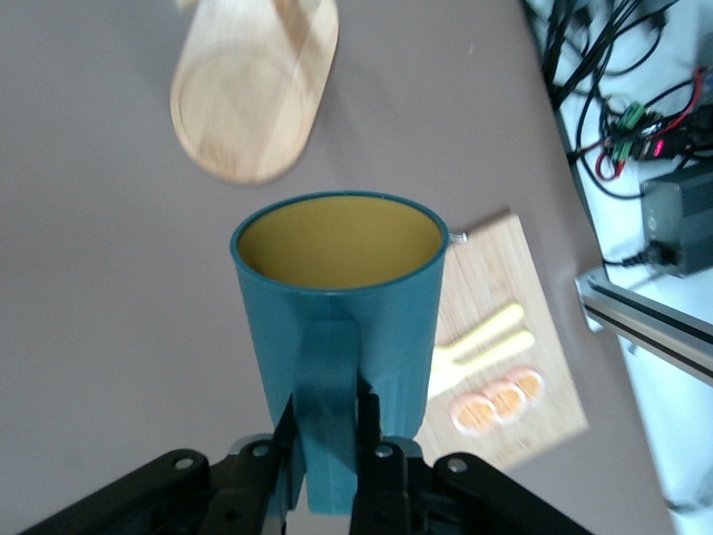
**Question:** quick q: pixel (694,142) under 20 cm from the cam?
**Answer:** No

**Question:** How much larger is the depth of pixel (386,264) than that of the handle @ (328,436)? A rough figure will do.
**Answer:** The additional distance from the camera to pixel (386,264), beyond the handle @ (328,436), is 8 cm.

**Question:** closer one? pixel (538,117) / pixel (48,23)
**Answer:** Comparing pixel (538,117) and pixel (48,23), the smaller distance from the camera belongs to pixel (48,23).

